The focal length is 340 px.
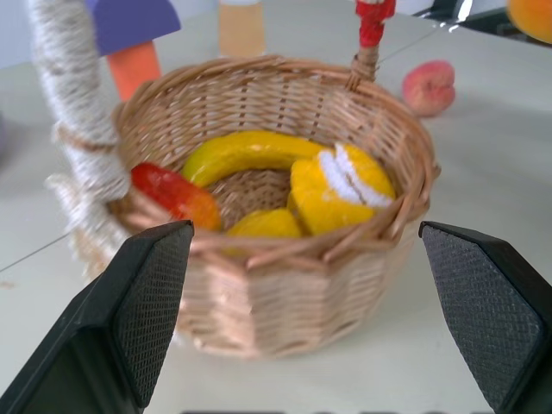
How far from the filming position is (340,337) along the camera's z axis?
0.203m

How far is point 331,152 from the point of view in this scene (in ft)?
0.845

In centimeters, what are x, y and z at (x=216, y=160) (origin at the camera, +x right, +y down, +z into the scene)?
(-4.8, -3.9, 27.8)

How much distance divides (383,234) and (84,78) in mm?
130

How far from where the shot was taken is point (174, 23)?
1.092 ft

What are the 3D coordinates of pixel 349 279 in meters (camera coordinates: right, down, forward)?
(0.035, 0.034, 0.162)

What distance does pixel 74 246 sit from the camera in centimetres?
16.0

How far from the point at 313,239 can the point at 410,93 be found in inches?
12.50

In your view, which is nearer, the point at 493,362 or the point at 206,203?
the point at 493,362

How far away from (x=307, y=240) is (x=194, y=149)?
0.178 m

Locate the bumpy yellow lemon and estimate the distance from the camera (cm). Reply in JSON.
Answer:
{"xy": [266, 224], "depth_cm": 21.9}

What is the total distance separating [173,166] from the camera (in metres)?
0.276

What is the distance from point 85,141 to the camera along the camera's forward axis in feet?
0.412

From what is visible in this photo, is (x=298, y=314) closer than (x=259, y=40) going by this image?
Yes

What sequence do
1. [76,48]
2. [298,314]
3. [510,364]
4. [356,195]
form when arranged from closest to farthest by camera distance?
1. [510,364]
2. [76,48]
3. [298,314]
4. [356,195]

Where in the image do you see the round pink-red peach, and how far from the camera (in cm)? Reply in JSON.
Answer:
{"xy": [429, 85], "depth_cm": 37.4}

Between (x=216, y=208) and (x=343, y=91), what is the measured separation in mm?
128

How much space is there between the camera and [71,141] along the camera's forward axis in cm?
12.6

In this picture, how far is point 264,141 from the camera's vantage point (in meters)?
0.287
